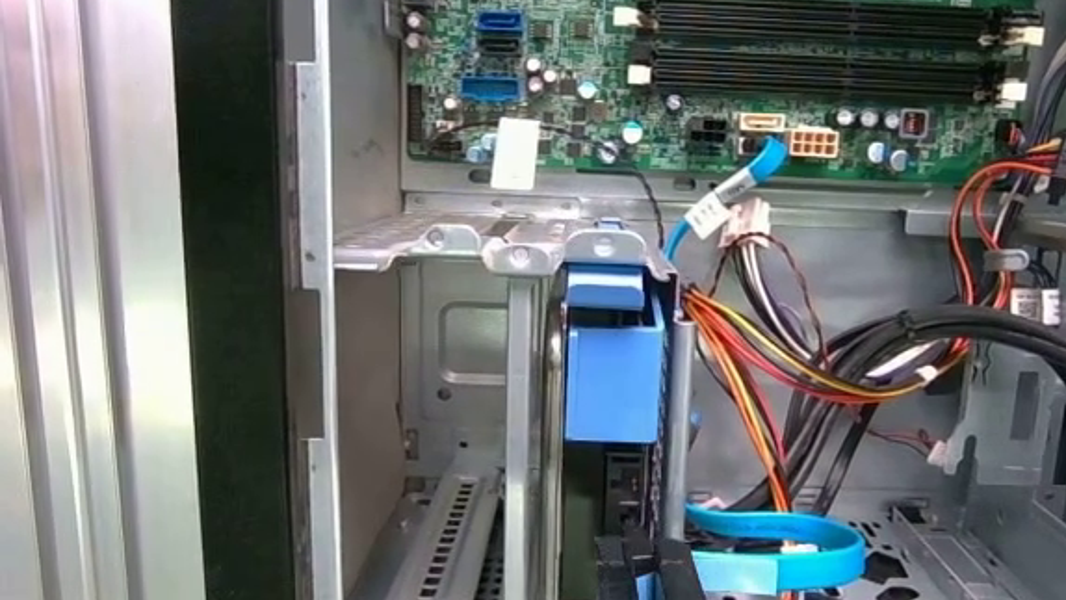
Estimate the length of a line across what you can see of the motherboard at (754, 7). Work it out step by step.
Physical span ≈ 24.2 cm
Edges: (402, 7), (1031, 7)
Apparent span = 1031 − 402 = 629 px
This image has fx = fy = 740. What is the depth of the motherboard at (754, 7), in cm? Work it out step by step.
Distance = focal length × physical span / apparent span = 740 × 24.2 / 629 = 28.5 cm
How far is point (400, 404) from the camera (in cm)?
31.4
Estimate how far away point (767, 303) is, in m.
0.28
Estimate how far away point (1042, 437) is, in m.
0.27
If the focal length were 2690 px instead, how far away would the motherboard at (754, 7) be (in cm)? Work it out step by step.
Distance = focal length × physical span / apparent span = 2690 × 24.2 / 629 = 103.5 cm
